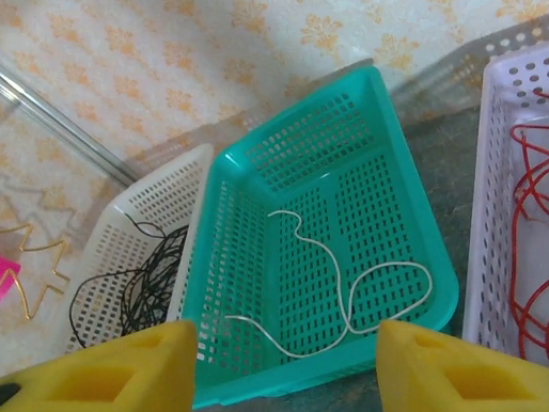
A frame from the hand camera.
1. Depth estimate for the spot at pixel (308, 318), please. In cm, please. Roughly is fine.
46 cm
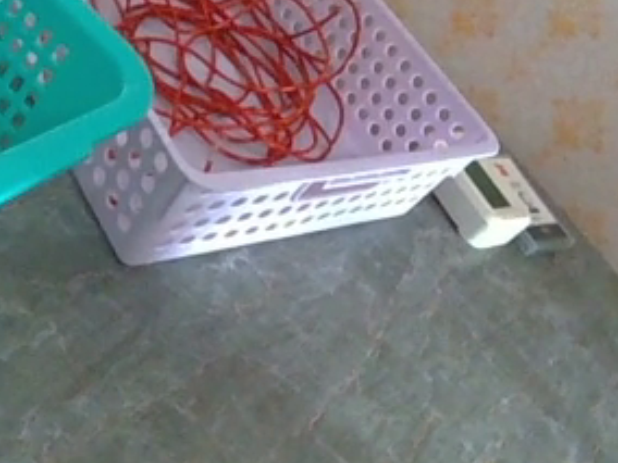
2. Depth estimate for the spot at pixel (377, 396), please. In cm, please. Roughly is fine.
47 cm
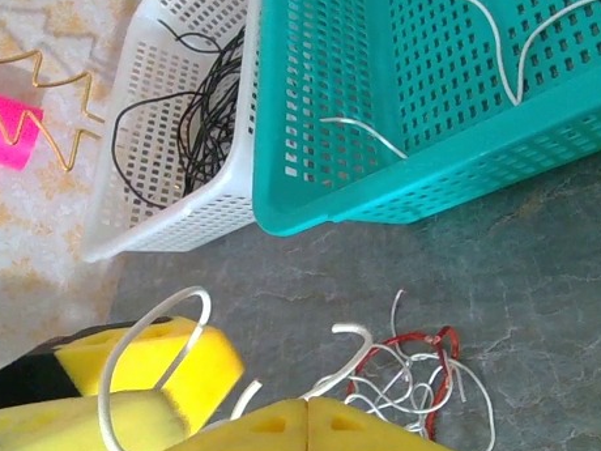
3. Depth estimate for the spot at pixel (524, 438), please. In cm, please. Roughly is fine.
26 cm
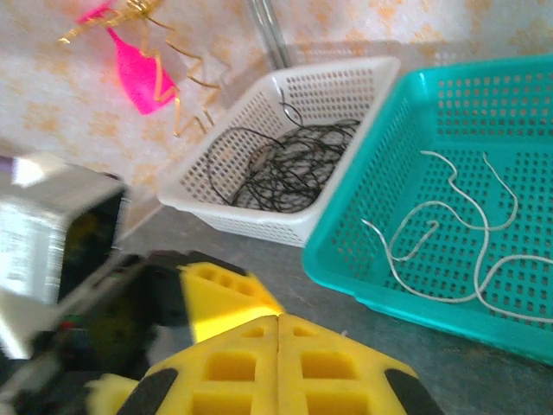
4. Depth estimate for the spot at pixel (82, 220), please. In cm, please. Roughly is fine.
12 cm
